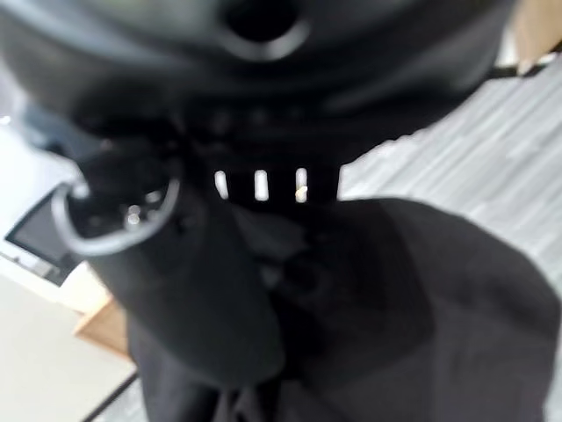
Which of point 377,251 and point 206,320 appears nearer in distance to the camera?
point 206,320

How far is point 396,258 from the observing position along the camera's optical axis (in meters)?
0.099

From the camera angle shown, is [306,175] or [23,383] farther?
[23,383]

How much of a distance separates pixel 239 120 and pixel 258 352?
6.0 cm

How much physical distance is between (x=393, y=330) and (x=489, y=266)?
0.047m

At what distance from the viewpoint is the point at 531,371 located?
0.272 feet

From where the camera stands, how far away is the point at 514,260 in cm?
10.2

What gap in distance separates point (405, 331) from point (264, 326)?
0.048 m

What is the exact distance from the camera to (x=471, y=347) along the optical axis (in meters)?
0.088

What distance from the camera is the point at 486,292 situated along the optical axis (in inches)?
3.78

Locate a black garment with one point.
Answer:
(414, 308)

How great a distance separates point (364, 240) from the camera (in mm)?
99

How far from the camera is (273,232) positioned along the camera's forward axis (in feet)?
0.316

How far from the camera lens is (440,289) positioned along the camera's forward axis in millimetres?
96

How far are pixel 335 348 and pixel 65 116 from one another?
0.093m

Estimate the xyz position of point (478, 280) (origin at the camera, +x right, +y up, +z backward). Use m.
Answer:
(0.073, -0.022, -0.098)

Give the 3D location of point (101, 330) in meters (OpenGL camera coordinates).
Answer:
(-0.783, -0.482, -1.166)

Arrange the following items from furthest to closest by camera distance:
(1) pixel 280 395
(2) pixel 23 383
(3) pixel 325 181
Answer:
(2) pixel 23 383
(3) pixel 325 181
(1) pixel 280 395
